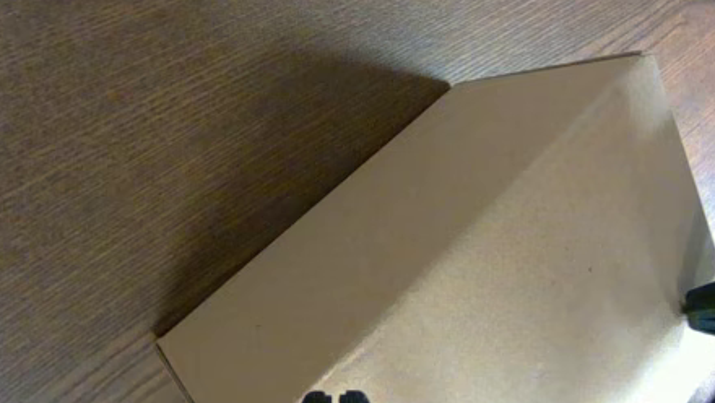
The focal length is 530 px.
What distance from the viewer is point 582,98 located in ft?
0.616

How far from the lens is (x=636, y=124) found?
0.192 metres

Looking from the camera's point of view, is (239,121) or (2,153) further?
(239,121)

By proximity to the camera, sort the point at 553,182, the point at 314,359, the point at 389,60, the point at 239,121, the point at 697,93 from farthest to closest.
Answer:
the point at 697,93 → the point at 389,60 → the point at 239,121 → the point at 553,182 → the point at 314,359

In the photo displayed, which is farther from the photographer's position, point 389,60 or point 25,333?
point 389,60

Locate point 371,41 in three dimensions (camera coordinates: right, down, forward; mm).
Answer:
(6, -75, 252)

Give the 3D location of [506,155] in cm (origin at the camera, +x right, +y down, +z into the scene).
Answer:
(5.0, -1.6, 18.1)

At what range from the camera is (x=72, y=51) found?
0.190 meters

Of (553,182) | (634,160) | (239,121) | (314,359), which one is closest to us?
(314,359)

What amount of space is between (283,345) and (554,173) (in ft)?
0.329

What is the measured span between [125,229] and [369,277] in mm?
104

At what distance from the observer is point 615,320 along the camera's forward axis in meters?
0.186

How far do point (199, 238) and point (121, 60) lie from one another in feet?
0.244

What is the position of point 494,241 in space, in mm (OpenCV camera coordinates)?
(40, 12, 157)

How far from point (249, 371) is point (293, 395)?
0.084ft

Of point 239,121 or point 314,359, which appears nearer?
point 314,359

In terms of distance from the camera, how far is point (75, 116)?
7.53 inches

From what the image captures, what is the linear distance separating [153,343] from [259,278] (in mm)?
53

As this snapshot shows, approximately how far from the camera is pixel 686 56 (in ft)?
1.251

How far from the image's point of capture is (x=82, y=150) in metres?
0.193

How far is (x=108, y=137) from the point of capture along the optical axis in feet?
0.647

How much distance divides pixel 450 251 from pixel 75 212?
139 mm

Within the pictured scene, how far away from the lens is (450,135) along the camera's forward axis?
223mm
